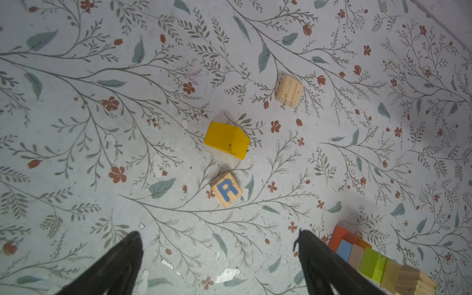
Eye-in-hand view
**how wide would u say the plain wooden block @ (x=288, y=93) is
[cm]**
Looks like 3.5cm.

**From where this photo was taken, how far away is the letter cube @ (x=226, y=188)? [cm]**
Around 20.2cm.

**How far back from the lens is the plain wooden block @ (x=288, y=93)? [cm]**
Depth: 22.6cm.

